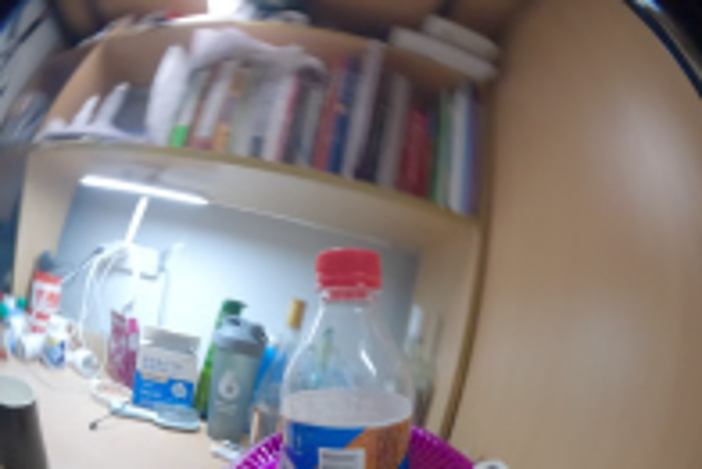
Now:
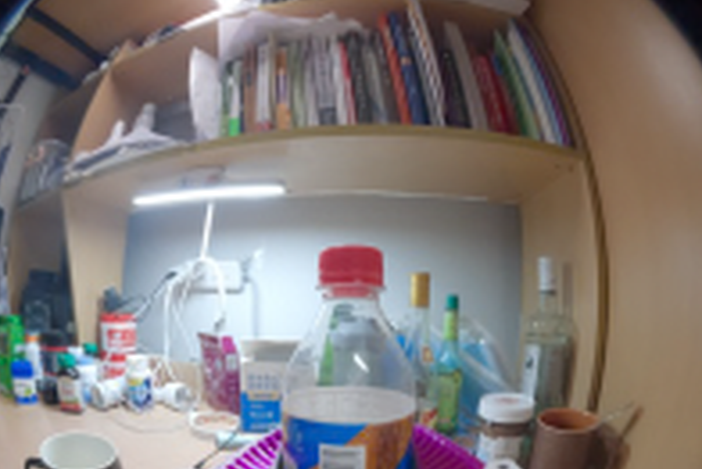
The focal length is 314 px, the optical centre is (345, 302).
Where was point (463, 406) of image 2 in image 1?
hidden
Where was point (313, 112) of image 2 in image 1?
[246, 139]
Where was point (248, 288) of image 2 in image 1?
[162, 277]
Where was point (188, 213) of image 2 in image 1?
[124, 199]
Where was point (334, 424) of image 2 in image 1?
moved
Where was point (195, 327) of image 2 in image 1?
[109, 303]
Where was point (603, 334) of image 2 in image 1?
[459, 385]
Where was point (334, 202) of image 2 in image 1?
[253, 216]
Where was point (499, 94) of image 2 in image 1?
[421, 154]
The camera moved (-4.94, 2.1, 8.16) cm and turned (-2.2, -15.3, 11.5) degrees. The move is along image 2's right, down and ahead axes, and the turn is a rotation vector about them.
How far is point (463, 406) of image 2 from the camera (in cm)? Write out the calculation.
In image 1: hidden, so can't triangulate
Depth ~ 49.6 cm
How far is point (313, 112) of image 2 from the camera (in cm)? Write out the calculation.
In image 1: (246, 139)
Lens distortion: too large to triangulate
Depth ~ 43.7 cm
